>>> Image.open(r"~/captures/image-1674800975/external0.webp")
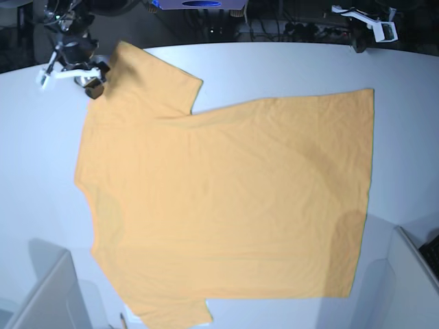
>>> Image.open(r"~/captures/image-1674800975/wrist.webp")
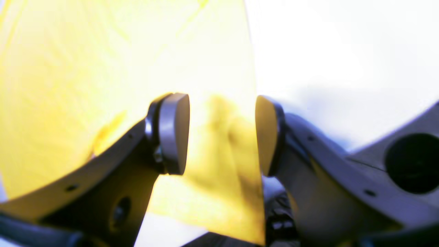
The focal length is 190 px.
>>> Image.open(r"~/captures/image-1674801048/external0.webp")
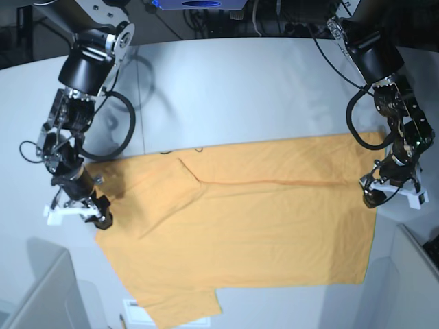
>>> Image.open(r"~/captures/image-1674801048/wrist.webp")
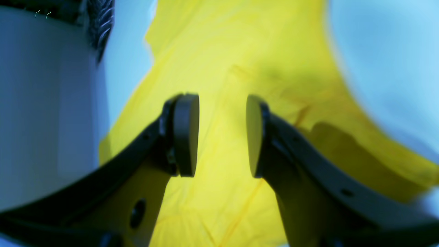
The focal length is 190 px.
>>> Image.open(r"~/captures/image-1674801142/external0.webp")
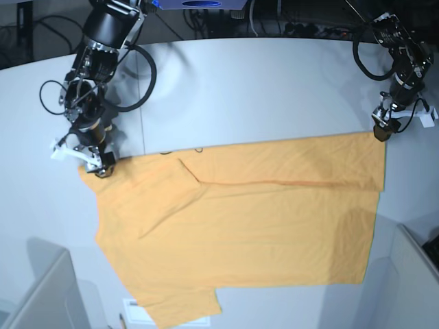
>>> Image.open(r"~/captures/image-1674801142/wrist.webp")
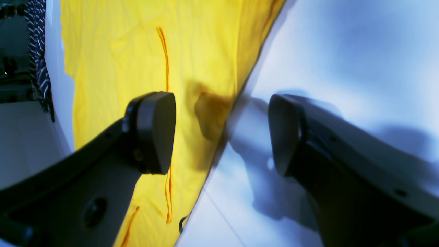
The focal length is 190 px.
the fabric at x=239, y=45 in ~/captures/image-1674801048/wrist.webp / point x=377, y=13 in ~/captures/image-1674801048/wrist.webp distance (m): 0.15
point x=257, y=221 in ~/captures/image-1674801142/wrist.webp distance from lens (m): 0.14
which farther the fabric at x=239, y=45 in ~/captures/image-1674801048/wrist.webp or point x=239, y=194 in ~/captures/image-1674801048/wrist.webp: fabric at x=239, y=45 in ~/captures/image-1674801048/wrist.webp
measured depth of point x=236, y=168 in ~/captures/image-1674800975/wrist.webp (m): 0.17
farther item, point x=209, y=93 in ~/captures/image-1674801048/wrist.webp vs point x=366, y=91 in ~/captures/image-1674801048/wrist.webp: point x=209, y=93 in ~/captures/image-1674801048/wrist.webp
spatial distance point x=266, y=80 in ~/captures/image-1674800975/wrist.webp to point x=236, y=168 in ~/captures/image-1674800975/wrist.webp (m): 0.08
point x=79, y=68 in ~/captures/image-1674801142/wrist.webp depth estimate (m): 0.39
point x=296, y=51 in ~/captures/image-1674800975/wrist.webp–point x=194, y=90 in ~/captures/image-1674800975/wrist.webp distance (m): 0.09
